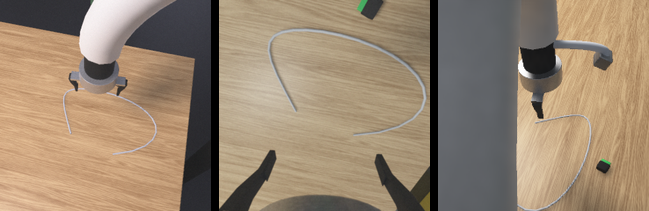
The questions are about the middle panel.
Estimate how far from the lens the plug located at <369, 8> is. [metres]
0.199 metres
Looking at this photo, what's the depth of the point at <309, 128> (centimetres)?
31.9 centimetres
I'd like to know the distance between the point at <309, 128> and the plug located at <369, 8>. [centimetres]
23.7 centimetres
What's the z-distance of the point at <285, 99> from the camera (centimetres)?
29.2 centimetres
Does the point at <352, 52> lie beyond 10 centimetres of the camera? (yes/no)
Yes
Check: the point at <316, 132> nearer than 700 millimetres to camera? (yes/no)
Yes
